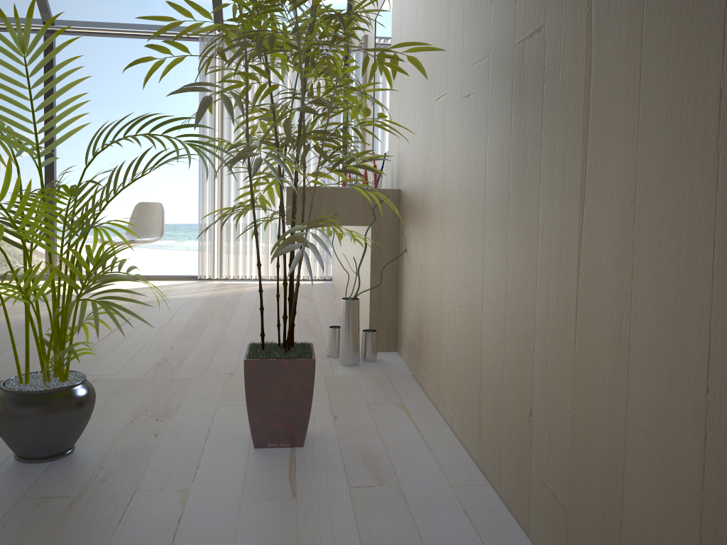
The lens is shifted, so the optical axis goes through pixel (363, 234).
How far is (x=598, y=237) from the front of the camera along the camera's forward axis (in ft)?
3.52

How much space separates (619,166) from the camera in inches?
39.8

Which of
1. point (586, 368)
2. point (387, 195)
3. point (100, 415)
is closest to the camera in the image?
point (586, 368)

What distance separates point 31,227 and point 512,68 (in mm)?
1283

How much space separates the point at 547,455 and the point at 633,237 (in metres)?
0.54

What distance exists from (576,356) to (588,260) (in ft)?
0.60

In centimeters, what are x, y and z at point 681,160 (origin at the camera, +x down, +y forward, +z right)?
(-10, 85, 43)

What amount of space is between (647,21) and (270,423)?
1391mm

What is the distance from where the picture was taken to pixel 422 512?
1455 millimetres

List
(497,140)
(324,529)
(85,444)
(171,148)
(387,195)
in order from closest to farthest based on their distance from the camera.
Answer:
(324,529) → (497,140) → (85,444) → (387,195) → (171,148)

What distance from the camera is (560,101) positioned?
1232 millimetres

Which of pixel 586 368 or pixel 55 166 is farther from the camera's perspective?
pixel 55 166

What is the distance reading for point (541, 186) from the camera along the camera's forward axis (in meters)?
1.32

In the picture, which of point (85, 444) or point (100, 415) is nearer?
point (85, 444)

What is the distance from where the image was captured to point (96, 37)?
14.5 m

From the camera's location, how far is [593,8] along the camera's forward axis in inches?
43.5

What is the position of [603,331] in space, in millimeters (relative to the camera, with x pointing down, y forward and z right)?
(162, 1056, 403)

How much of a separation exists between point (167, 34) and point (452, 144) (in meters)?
3.89

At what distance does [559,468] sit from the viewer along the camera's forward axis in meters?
1.21

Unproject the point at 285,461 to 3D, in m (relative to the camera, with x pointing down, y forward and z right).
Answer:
(0.62, 1.72, -0.21)

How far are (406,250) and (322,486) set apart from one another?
53.7 inches

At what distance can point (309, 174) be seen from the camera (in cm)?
159
